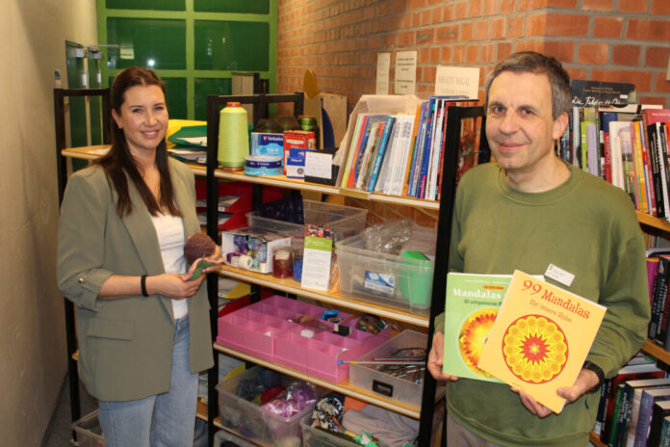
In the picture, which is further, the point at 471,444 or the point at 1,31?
the point at 1,31

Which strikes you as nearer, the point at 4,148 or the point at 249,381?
the point at 4,148

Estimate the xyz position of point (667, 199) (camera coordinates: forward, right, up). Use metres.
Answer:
(1.50, 0.89, 0.06)

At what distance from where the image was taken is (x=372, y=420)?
229 centimetres

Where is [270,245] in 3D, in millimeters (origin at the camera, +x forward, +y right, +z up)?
(2346, -273, -91)

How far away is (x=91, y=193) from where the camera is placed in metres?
1.80

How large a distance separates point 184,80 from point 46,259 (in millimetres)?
3791

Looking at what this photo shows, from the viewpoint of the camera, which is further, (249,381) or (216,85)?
(216,85)

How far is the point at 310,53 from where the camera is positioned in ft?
15.8

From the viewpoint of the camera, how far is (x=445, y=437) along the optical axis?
6.52 ft

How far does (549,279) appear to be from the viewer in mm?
1355

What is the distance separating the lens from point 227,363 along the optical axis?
9.12 feet

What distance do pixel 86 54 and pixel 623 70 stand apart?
3.55 m

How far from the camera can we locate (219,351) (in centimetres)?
259

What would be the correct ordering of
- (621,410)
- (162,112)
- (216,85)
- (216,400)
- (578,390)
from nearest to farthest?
(578,390) < (621,410) < (162,112) < (216,400) < (216,85)

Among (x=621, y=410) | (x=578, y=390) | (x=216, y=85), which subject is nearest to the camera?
(x=578, y=390)

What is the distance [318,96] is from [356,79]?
581 millimetres

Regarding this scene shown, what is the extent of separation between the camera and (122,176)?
189 cm

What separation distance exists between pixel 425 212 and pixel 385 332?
2.01 ft

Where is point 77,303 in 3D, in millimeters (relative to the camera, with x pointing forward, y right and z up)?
(1826, -842, -263)

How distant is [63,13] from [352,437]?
3190 millimetres

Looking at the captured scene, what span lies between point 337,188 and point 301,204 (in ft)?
1.90

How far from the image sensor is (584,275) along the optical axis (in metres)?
1.33
